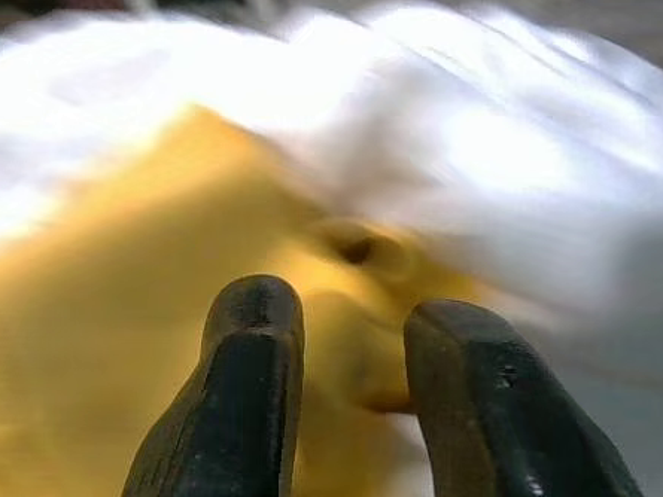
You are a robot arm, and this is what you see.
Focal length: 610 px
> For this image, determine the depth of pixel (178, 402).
6.7 cm
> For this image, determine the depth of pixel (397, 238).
13.0 cm
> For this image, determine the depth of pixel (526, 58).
16.7 cm
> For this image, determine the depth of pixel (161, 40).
21.4 cm
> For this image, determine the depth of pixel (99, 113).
19.6 cm
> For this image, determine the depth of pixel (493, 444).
6.3 cm
